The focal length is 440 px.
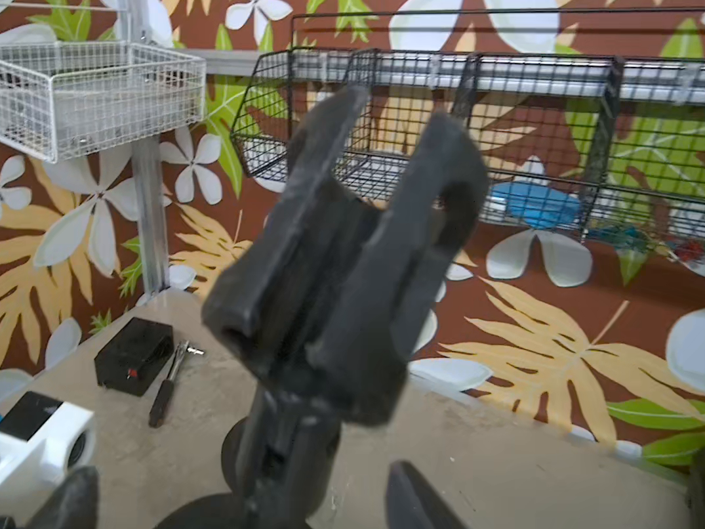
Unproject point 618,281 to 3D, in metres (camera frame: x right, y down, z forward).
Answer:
(0.278, 0.015, 0.580)

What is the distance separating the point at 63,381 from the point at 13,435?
427 mm

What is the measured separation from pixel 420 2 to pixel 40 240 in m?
0.58

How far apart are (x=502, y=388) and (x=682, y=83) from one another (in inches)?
15.02

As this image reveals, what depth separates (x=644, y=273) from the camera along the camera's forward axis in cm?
56.8

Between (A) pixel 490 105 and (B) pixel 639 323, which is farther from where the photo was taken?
(B) pixel 639 323

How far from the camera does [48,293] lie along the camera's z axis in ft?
1.94

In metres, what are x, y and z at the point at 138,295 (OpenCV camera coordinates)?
(-0.418, 0.058, 0.796)

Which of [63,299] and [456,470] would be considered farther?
[63,299]

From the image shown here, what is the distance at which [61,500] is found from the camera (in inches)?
2.88

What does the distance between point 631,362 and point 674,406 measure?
2.41 inches

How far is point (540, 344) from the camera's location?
637mm

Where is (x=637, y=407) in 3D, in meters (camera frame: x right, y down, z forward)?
(0.316, 0.152, 0.629)

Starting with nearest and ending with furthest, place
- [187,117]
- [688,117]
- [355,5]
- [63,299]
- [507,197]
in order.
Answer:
[507,197]
[688,117]
[355,5]
[187,117]
[63,299]

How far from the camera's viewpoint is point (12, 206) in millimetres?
503

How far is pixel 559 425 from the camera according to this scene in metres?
0.67

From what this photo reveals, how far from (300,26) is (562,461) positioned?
57.8 cm

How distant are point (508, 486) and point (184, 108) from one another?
0.57 m

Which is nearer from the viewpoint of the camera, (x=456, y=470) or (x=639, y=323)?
(x=456, y=470)

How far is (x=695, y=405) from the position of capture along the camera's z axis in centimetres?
60.7

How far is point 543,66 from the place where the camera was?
19.15 inches

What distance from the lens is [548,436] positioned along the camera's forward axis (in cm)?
62.4

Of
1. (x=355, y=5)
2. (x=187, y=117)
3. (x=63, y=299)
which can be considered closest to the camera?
(x=355, y=5)
